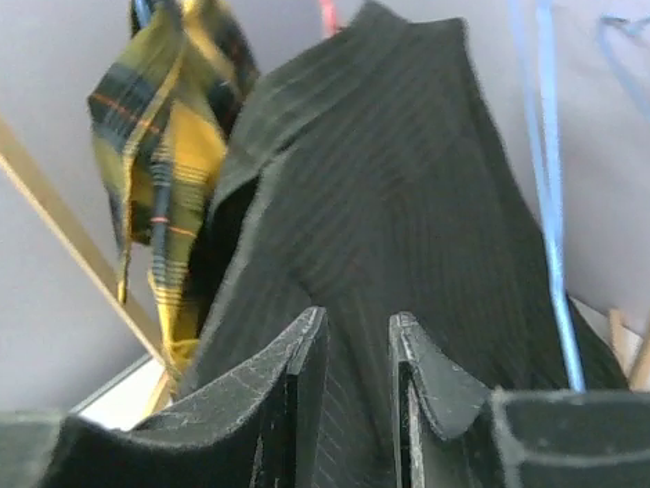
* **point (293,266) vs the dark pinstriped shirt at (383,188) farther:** the dark pinstriped shirt at (383,188)
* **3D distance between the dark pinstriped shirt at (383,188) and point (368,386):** 15 cm
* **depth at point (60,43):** 60 cm
